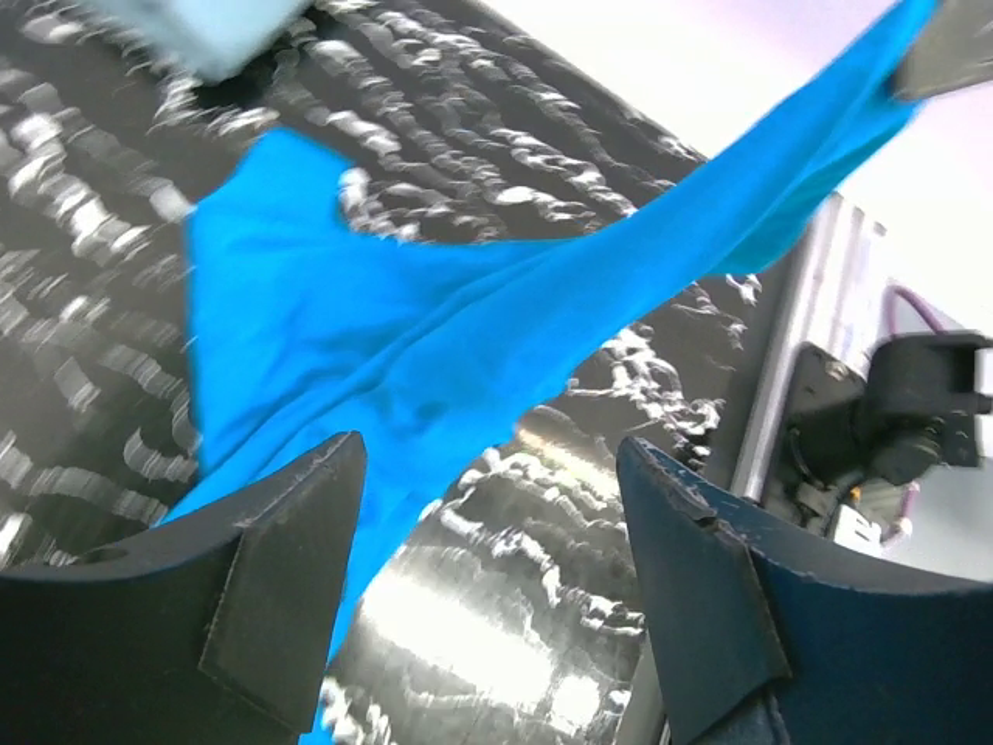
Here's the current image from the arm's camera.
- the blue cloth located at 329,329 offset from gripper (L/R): 106 mm to the left
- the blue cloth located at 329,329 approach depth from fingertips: 188 mm
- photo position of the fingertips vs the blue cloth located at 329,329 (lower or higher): lower
